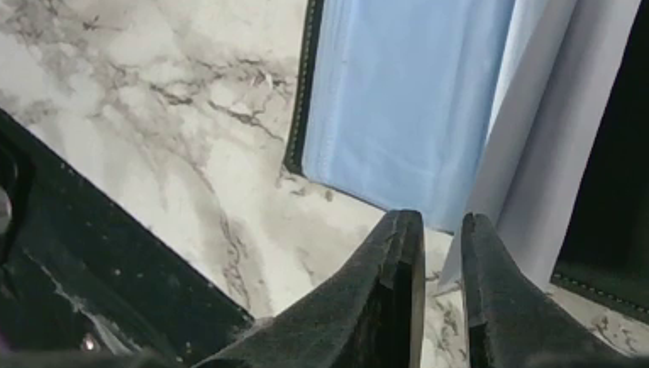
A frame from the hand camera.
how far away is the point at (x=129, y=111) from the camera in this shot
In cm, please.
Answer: Close to 37.4 cm.
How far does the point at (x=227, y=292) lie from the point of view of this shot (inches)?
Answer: Its depth is about 13.5 in.
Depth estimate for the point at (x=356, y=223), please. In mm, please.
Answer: About 286 mm.
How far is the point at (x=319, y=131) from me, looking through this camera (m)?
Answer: It's about 0.277 m away.
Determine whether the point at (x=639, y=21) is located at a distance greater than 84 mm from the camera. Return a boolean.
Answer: true
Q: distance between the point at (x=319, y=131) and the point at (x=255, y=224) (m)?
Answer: Around 0.066 m.
